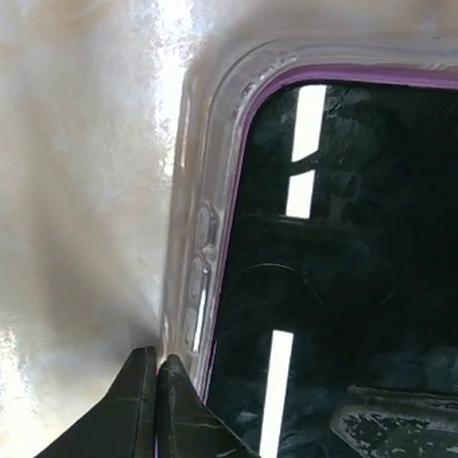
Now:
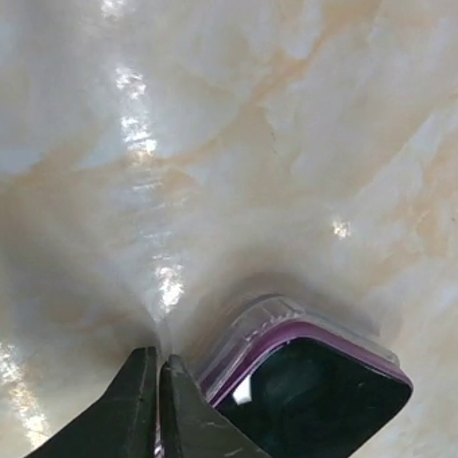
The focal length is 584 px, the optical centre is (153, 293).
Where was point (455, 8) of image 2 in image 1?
out of view
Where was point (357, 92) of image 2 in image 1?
out of view
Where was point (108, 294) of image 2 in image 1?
moved
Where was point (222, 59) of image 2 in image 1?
out of view
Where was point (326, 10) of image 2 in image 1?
out of view
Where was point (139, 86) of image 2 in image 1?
out of view
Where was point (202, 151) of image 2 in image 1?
out of view
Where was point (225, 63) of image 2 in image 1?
out of view
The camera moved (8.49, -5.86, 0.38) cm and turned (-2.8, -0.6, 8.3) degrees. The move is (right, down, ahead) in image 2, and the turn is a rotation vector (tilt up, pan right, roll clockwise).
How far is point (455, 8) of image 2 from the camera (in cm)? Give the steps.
In image 1: out of view, so can't triangulate
Depth by eye: about 12.7 cm
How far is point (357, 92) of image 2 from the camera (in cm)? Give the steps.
In image 1: out of view, so can't triangulate
Depth by eye: about 12.9 cm
